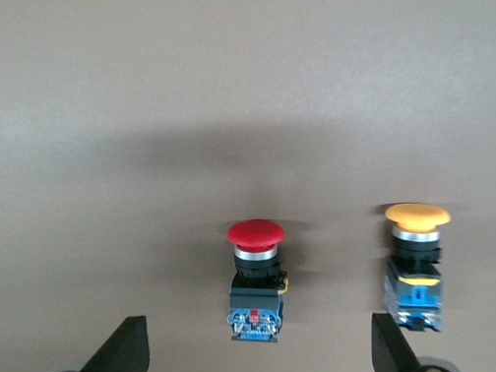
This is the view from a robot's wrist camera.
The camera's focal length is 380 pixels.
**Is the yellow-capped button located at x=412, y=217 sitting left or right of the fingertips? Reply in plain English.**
It's right for the yellow-capped button located at x=412, y=217.

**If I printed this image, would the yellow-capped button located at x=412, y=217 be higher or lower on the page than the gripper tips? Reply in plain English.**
The yellow-capped button located at x=412, y=217 is higher in the image.

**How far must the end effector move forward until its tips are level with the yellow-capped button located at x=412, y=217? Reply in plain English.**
Roughly 72 mm.

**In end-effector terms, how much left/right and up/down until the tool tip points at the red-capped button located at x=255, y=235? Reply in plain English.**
Roughly 7 mm to the left and 17 mm up.

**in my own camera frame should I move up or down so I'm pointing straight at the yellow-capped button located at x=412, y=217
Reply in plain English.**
Up, in the camera frame.

